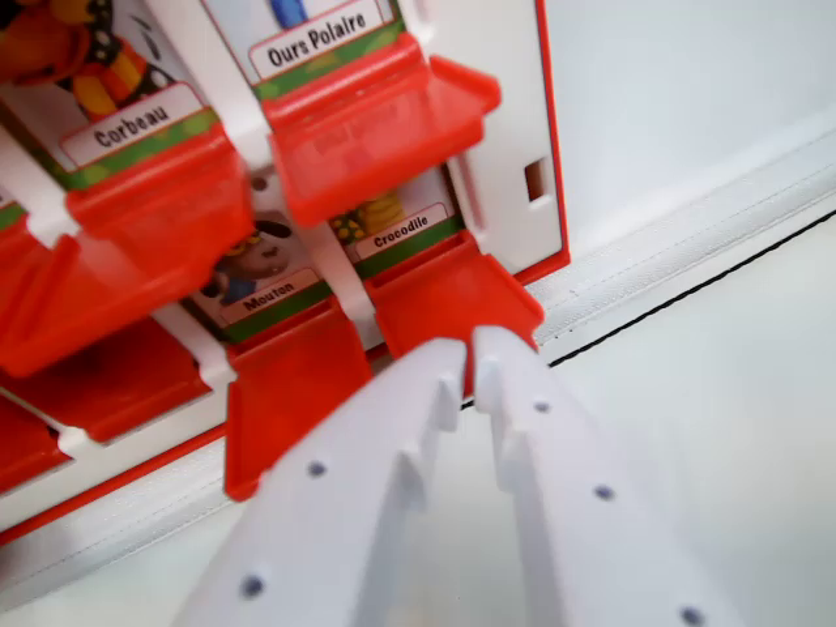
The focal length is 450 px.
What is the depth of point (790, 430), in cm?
13.0
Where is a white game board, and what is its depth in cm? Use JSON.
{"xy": [503, 131], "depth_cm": 8.2}
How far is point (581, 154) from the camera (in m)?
0.10
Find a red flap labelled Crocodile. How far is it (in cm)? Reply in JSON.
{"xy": [452, 298], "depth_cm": 9.1}
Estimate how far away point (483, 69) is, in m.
0.07
